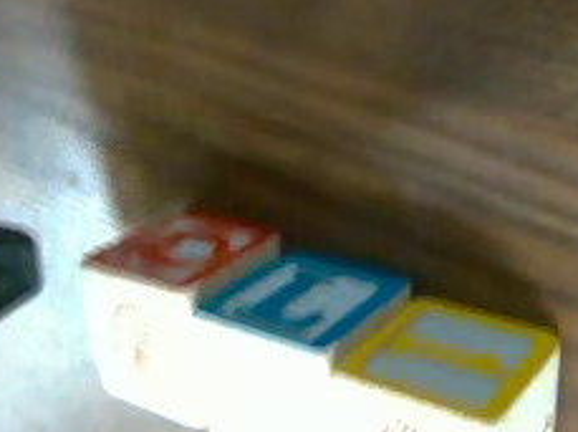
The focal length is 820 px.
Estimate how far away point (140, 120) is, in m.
0.184
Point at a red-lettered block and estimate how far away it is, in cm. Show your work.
Location: (190, 251)
Edges: (121, 398), (199, 214)
Apparent size = sqrt((199 - 121)**2 + (398 - 214)**2) = 200 px
True size ~ 4.2 cm
Depth = focal length * true size / apparent size = 820 * 4.2 / 200 = 17.2 cm
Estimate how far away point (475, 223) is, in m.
0.145
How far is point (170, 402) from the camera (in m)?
0.163
